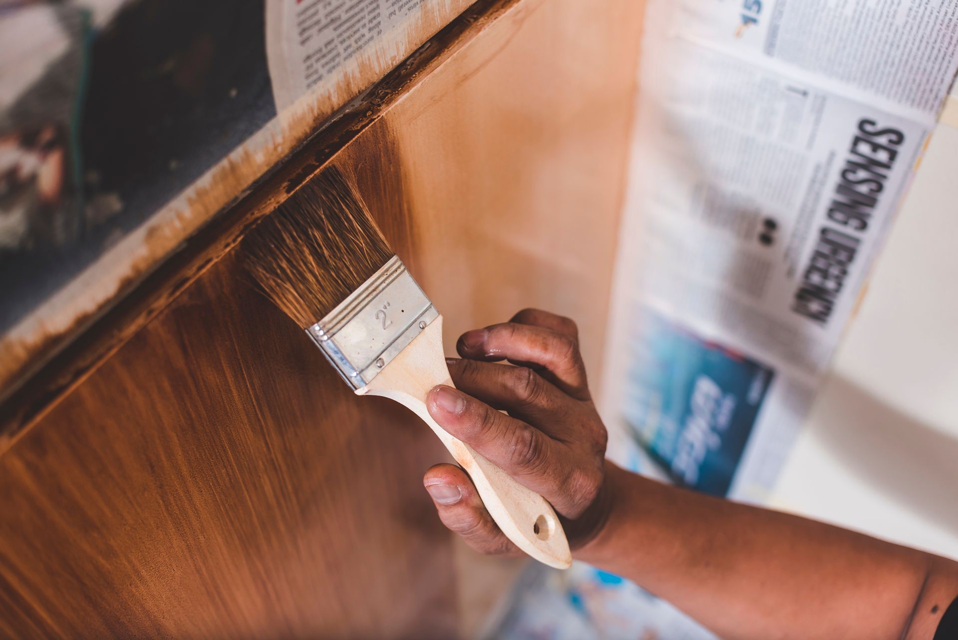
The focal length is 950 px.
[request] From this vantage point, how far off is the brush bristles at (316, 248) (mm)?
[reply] The camera is 398 mm from the brush bristles at (316, 248).
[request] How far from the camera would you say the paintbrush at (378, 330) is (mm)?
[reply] Close to 403 mm.
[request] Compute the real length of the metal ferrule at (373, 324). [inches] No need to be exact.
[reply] About 2 in, I think.
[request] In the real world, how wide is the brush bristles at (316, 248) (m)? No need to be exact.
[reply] Probably around 0.06 m.
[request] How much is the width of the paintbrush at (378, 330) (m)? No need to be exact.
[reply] Roughly 0.05 m.
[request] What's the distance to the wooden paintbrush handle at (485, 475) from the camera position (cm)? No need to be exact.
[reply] That's 44 cm.
